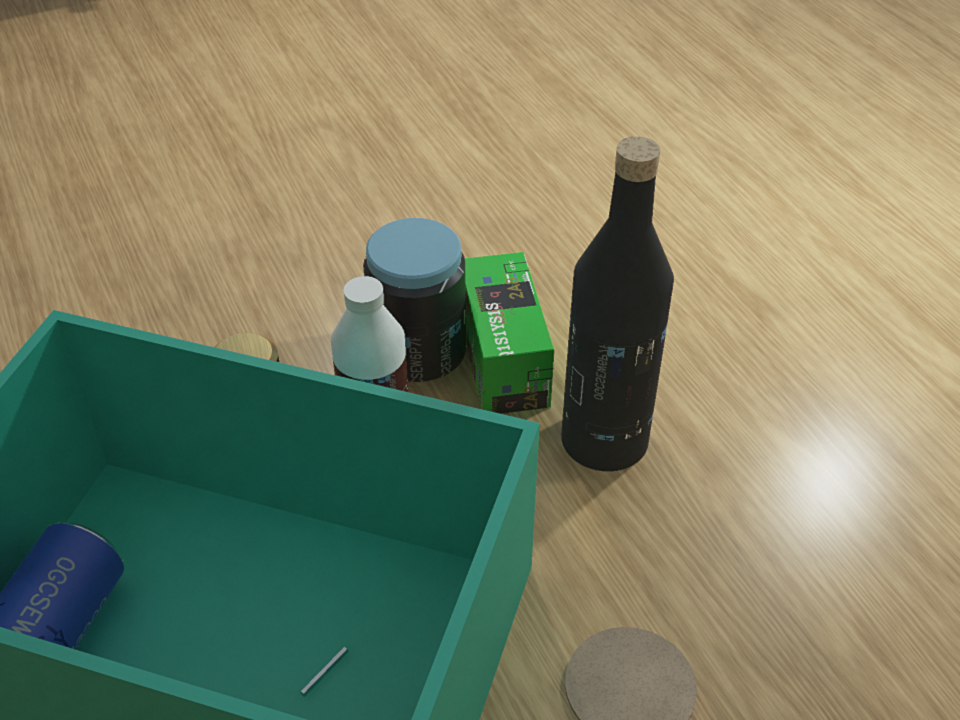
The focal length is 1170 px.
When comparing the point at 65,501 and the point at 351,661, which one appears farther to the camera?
the point at 65,501

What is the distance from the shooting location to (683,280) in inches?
45.97

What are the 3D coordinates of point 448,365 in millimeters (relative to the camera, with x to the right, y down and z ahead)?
(-28, 5, 1060)

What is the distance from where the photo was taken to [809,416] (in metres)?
1.038

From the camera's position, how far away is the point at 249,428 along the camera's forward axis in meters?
0.896

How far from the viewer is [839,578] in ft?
3.009

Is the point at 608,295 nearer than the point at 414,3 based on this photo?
Yes

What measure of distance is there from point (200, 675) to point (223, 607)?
0.058 m

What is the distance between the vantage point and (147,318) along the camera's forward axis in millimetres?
1127

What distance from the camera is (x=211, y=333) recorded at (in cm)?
111.2

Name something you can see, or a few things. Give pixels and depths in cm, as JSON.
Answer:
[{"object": "bottle", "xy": [618, 322], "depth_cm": 87.2}]

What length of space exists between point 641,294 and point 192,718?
1.389 feet

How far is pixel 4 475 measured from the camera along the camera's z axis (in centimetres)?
85.4

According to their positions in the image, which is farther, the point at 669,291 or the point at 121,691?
the point at 669,291

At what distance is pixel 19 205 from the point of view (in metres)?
1.252

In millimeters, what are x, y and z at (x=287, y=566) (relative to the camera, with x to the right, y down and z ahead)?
(-151, 162, 921)

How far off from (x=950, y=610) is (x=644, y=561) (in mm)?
234

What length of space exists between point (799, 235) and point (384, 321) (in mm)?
518
